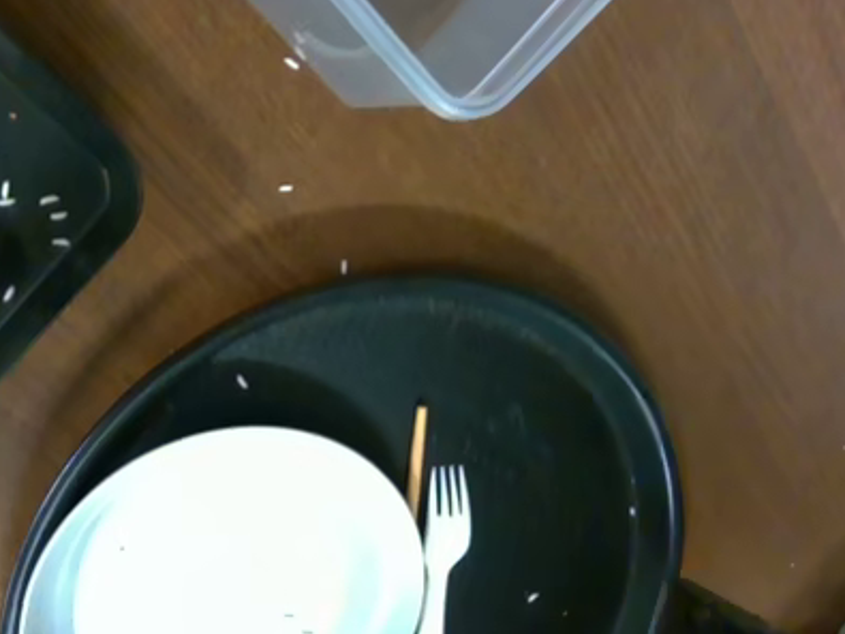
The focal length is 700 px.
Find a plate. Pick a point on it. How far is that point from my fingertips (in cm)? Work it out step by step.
Where the fingertips would meet: pixel (315, 620), depth: about 9.5 cm
Plate: pixel (225, 585), depth: about 33.3 cm
Forward = object depth - fingertip depth = 33.3 - 9.5 = 23.8 cm
Right of the fingertips: about -4.5 cm
Down from the fingertips: about 6.7 cm
Total distance = sqrt(forward^2 + right^2 + down^2) = sqrt(23.8^2 + (-4.5)^2 + 6.7^2) = 25.1 cm
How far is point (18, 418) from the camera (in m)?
0.284
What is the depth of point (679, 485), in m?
0.391
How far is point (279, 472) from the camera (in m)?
0.325
